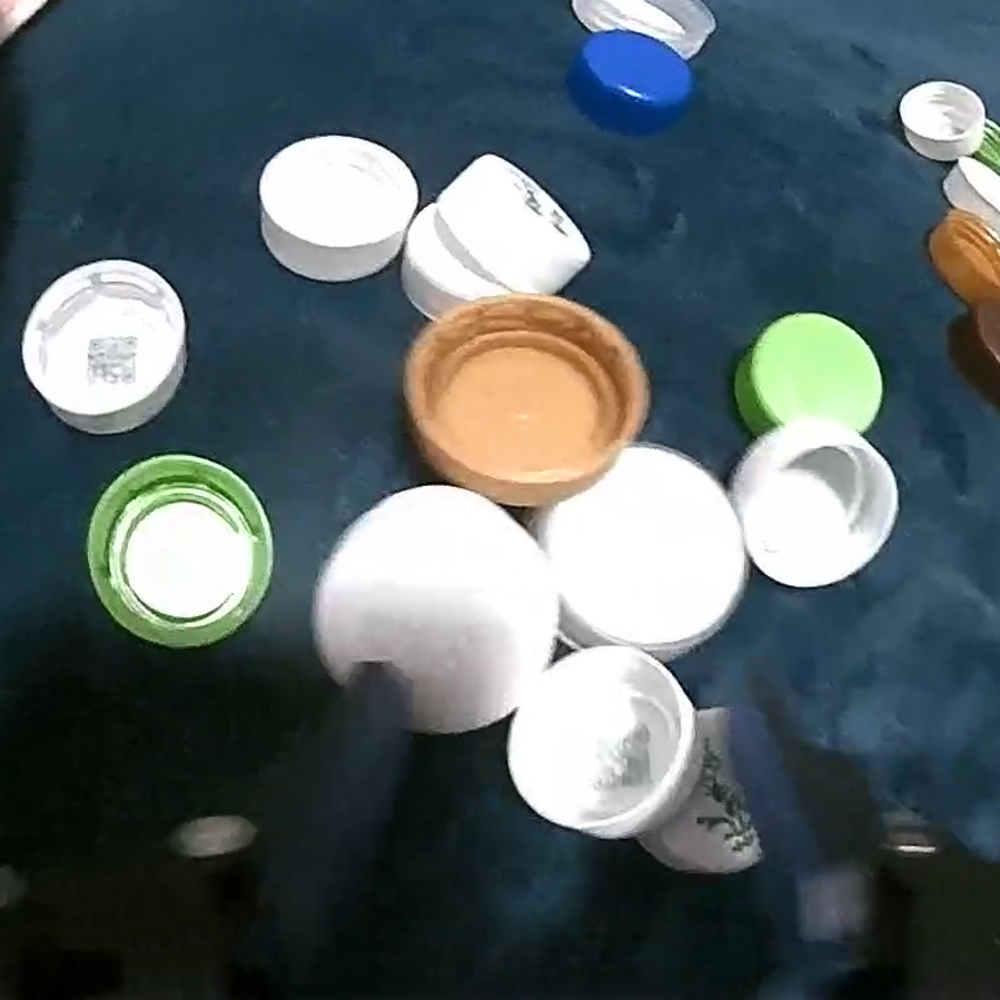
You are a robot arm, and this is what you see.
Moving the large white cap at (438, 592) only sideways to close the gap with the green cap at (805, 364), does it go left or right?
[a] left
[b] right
b

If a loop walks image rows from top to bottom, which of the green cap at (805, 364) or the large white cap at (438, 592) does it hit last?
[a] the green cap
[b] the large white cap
b

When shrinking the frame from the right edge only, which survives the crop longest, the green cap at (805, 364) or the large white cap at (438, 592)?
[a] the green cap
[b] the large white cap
b

